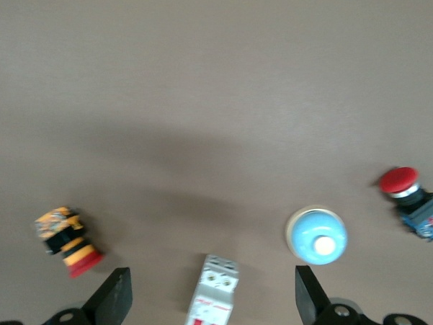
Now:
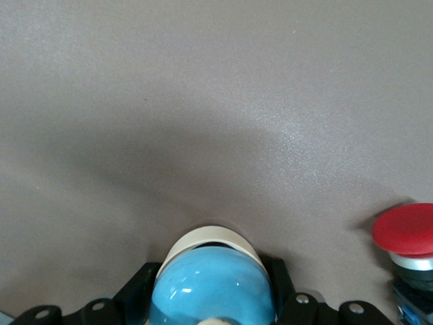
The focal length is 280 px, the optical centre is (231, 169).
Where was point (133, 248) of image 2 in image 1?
[271, 218]
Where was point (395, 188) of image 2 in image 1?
[386, 162]
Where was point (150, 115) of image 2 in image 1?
[267, 157]
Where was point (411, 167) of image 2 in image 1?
[392, 151]
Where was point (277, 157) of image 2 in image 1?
[328, 162]
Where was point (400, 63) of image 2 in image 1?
[376, 105]
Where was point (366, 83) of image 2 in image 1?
[362, 118]
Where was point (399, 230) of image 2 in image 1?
[390, 182]
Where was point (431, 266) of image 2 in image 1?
[407, 194]
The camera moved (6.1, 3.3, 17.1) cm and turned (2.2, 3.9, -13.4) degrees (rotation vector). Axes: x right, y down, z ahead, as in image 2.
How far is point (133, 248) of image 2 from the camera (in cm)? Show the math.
Same point in image 1: (271, 218)
Lens distortion: small
Without the rotation = (271, 218) rotated by (-2.2, -3.9, 13.4) degrees = (238, 235)
Shift in x = 238 - 133 = 105 px
Pixels from centre = 238 - 231 = 7 px
Depth = (focal length * move right - pixels from centre * move ahead) / shift = (280 * 6.1 - 7 * 17.1) / 105 = (1708 - 119.7) / 105 = 1588.3 / 105 = 15.1 cm
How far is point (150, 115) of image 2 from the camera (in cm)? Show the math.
Same point in image 1: (267, 157)
Lens distortion: small
Without the rotation = (267, 157) rotated by (-2.2, -3.9, 13.4) degrees = (248, 174)
Shift in x = 248 - 150 = 98 px
Pixels from centre = 248 - 231 = 17 px
Depth = (focal length * move right - pixels from centre * move ahead) / shift = (280 * 6.1 - 17 * 17.1) / 98 = (1708 - 290.7) / 98 = 1417.3 / 98 = 14.5 cm
